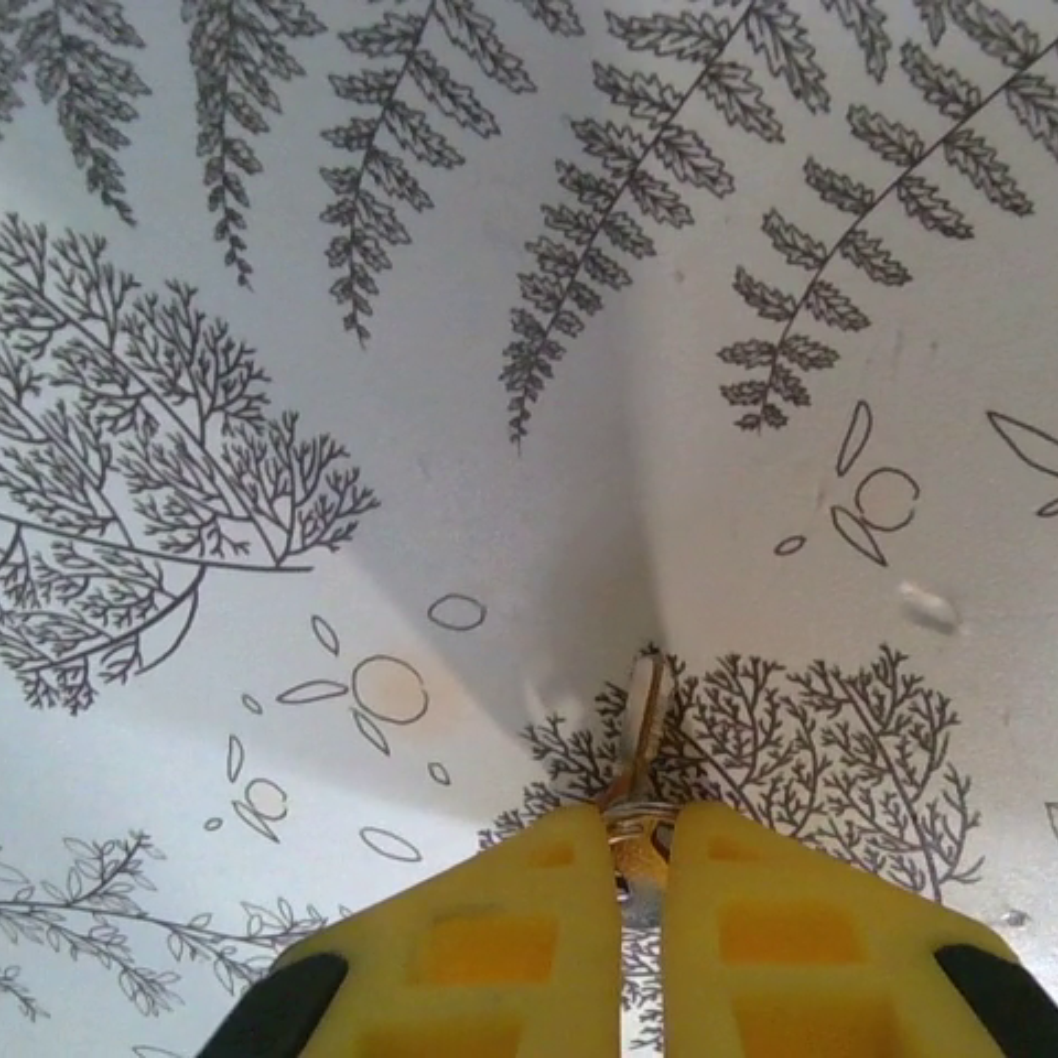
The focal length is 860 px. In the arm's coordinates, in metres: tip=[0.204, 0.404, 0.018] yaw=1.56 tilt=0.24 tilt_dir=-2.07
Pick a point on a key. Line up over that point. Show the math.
Key: pixel (642, 702)
Spot straight below the gripper: (646, 829)
Gap right in the image ≈ 0.000 m
Gap up in the image ≈ 0.017 m
Image right, in the arm's axes = (cos(yaw), sin(yaw)) = (cos(1.56), sin(1.56)) = (0.011, 1.000)
Image up, in the arm's axes = (-sin(yaw), cos(yaw)) = (-1.000, 0.011)
Move = gap right × image right + gap up × image up = 0.000 × (0.011, 1.000) + 0.017 × (-1.000, 0.011) = (-0.017, 0.000) m
Target = tip + move = (0.204, 0.404) + (-0.017, 0.000) = (0.187, 0.404) m
Distance to move = √((-0.017)² + 0.000²) = 0.017 m
Already lined up (within 0.02 m)? 0.017 < 0.02, so yes
